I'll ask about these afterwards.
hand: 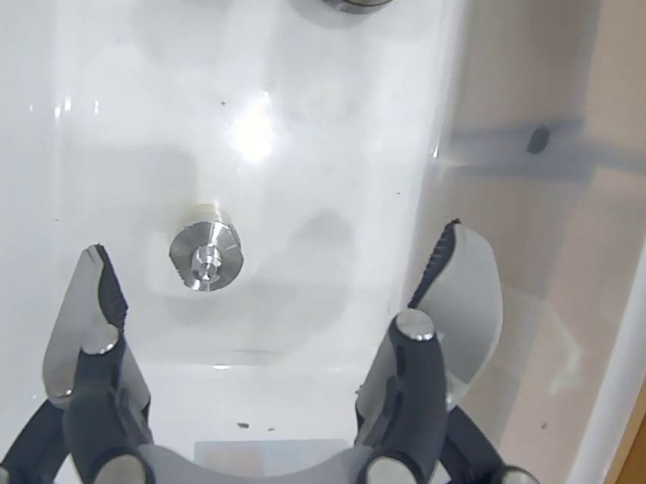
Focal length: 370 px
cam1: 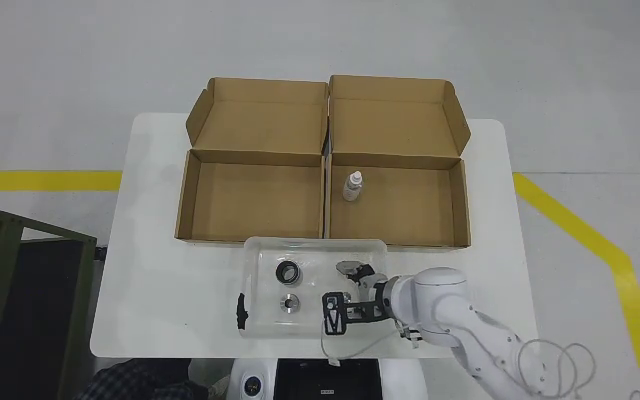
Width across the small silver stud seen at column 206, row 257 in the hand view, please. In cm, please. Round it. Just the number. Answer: 2
